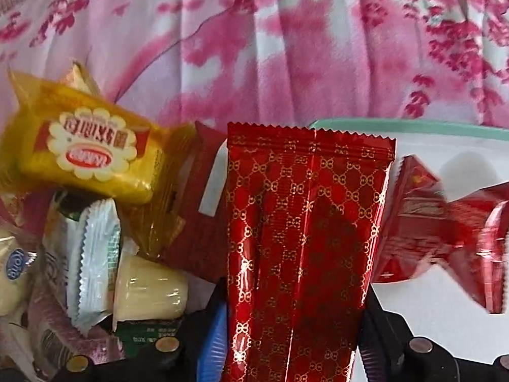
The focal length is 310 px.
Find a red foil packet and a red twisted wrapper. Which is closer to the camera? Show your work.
Red foil packet: pixel (305, 192), depth ≈ 10.1 cm
Red twisted wrapper: pixel (460, 236), depth ≈ 12.5 cm
Compare the depths: 10.1 < 12.5
Closer: red foil packet
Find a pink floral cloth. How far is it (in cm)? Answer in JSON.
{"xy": [279, 34], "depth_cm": 17.8}
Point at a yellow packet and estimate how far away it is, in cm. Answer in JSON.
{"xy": [65, 135], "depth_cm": 10.7}
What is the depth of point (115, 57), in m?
0.17
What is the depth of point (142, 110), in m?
0.17
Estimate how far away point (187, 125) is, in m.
0.16
